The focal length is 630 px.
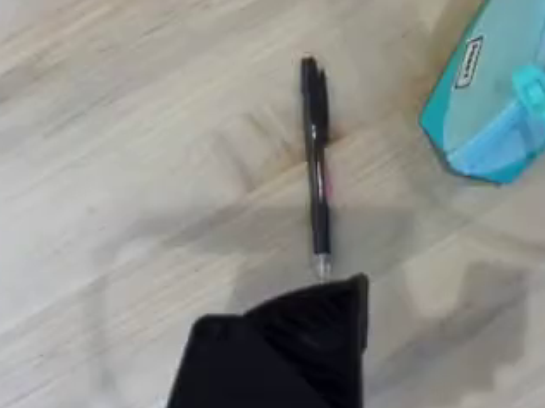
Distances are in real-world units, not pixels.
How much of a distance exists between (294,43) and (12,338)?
255 mm

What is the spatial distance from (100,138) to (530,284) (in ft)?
0.976

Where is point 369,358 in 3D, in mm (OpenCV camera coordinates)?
(64, 102, 404)

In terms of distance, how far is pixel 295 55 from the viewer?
0.423 m

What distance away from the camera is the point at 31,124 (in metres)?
0.420

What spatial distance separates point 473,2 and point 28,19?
28.8 centimetres

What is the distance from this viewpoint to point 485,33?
14.62 inches

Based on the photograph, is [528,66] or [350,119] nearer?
[528,66]

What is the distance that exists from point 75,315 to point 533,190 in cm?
31.1

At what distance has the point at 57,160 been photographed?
0.417m

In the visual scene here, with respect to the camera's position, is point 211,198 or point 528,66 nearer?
point 528,66

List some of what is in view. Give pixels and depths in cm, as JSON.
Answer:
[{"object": "black pen", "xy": [316, 160], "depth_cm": 40.9}]

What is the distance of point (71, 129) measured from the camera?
0.419m

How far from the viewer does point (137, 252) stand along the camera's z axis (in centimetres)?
41.2

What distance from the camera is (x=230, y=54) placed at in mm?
423

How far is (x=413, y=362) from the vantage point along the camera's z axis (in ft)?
1.324

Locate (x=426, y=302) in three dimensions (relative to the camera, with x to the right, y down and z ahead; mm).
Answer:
(103, 66, 407)
